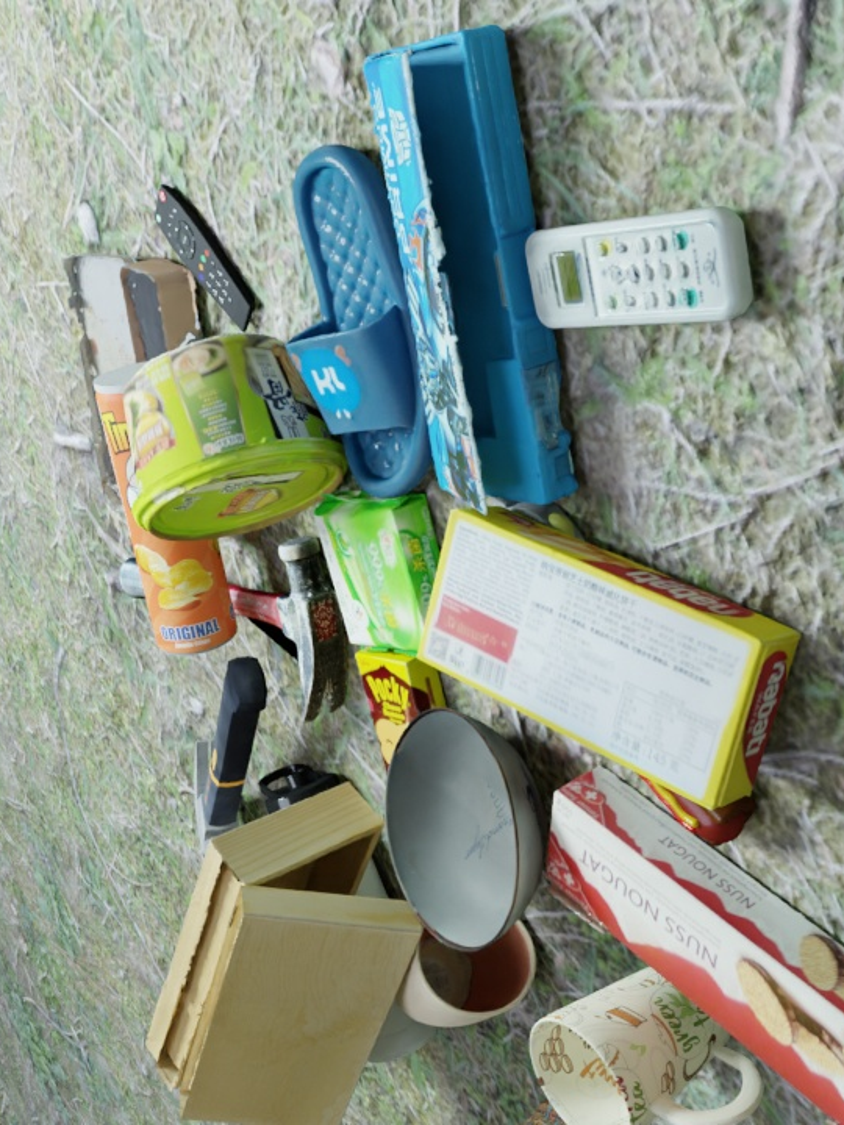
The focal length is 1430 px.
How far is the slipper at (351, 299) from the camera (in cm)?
85.4
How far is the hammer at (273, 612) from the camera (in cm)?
116.2
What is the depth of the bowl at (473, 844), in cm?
91.2
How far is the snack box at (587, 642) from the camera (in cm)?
74.8
